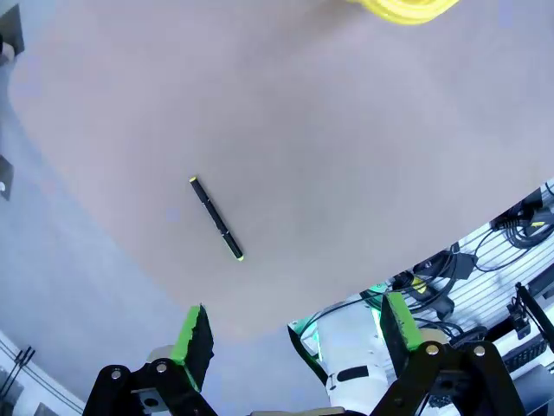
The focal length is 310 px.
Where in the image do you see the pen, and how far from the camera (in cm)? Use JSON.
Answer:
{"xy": [215, 219], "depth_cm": 40.4}

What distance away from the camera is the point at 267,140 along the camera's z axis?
362 millimetres

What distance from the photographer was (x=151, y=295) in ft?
5.698

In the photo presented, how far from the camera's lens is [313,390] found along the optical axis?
2196 mm

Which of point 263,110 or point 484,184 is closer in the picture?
point 263,110

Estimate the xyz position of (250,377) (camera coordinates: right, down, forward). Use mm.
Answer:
(-183, 1255, 2108)

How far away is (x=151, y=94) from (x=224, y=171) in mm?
132

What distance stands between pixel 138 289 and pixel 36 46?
5.449ft

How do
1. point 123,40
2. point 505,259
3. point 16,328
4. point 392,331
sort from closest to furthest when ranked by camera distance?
1. point 392,331
2. point 123,40
3. point 505,259
4. point 16,328

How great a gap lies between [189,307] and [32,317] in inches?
103.71

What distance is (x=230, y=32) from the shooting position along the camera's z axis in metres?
0.304

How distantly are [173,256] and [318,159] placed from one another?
0.255 m

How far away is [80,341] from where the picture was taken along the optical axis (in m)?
2.084

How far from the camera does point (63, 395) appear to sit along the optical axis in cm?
257.2

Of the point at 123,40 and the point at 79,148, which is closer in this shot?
the point at 123,40

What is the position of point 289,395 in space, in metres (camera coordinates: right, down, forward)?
(0.117, 1.513, 2.236)

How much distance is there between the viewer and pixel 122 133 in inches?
14.31

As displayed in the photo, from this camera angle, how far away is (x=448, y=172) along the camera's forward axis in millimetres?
366
